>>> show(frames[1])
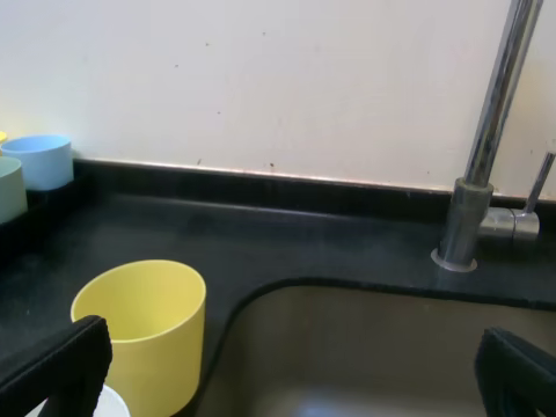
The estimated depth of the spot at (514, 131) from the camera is 0.428 m.
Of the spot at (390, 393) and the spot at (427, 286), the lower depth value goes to the spot at (390, 393).
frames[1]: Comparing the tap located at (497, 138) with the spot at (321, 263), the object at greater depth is the spot at (321, 263).
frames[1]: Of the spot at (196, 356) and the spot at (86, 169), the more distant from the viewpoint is the spot at (86, 169).
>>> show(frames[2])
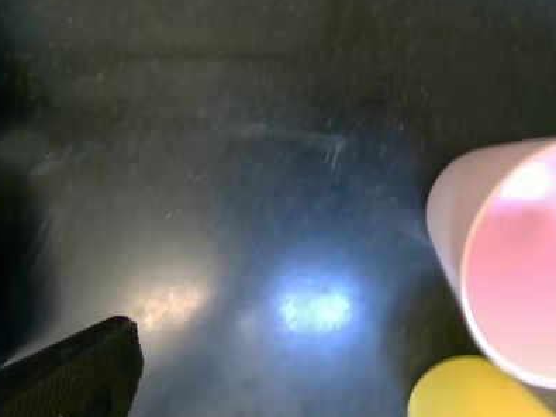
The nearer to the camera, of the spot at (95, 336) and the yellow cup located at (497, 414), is the spot at (95, 336).
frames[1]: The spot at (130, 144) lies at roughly 0.517 m from the camera.
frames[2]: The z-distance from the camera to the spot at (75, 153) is 0.199 m.
